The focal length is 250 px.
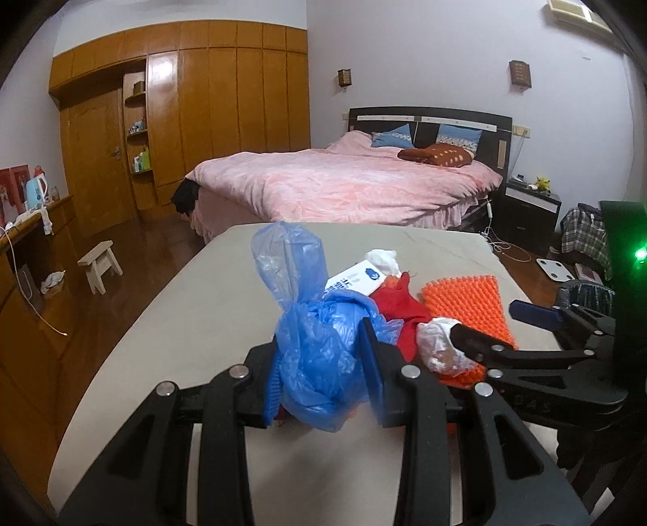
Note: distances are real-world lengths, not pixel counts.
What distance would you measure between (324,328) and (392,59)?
3115 mm

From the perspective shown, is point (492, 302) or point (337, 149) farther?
point (337, 149)

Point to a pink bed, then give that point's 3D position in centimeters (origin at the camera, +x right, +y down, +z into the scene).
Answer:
(344, 182), at (6.2, -27.2, 78.8)

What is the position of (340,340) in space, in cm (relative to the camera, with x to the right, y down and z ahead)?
(0.7, 3.5, 11.3)

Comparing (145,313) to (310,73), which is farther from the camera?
(310,73)

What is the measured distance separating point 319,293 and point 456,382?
160 millimetres

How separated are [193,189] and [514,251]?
7.665 ft

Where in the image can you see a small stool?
(101, 263)

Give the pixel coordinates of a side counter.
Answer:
(32, 251)

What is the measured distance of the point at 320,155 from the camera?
1.839m

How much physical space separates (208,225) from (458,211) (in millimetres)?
1405

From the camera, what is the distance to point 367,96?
8.194ft

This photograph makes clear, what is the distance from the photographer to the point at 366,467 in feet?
0.438

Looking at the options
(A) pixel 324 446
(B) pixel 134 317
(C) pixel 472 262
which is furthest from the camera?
(B) pixel 134 317

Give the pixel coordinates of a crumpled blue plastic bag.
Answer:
(320, 336)

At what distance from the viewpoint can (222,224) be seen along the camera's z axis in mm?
1136

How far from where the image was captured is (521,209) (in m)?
1.419

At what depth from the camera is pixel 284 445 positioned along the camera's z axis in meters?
0.151

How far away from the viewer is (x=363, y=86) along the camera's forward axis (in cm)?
246.3

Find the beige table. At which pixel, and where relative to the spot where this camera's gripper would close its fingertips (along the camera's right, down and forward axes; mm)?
(162, 344), offset (-193, 59, 108)

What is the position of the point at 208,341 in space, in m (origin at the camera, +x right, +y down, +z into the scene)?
(-0.132, 0.086, 0.249)

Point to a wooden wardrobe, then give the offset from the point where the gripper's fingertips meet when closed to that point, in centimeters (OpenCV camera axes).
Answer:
(202, 113), offset (-149.0, -187.3, 220.7)

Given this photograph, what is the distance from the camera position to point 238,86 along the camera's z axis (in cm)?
245.2
